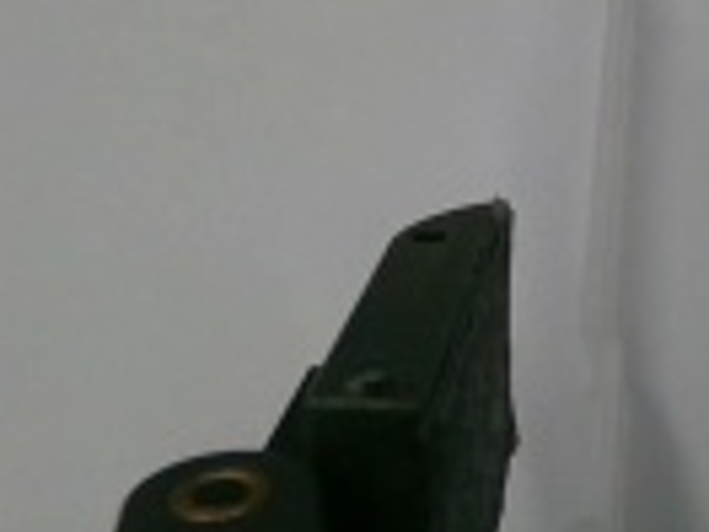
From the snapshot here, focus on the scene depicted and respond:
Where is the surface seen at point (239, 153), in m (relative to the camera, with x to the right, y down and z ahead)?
(-0.016, -0.017, 0.181)

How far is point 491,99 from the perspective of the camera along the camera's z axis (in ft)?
0.577

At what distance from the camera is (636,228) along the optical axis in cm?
16.2

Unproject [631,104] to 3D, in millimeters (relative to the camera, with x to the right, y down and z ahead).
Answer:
(41, -24, 170)

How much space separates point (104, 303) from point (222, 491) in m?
0.103

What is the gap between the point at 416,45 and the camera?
183 mm

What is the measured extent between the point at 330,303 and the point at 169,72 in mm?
49

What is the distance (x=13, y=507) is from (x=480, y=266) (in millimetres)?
92

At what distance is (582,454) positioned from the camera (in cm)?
15.0

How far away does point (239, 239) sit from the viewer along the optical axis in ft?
0.573

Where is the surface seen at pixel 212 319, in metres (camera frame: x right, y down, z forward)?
(-0.019, 0.007, 0.170)

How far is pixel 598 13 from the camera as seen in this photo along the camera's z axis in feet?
0.587

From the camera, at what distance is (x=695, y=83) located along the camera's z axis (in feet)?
0.556

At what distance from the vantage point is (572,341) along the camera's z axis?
157mm

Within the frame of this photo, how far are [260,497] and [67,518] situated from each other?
95 millimetres

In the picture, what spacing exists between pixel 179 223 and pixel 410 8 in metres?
0.049

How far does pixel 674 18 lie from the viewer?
17.5cm
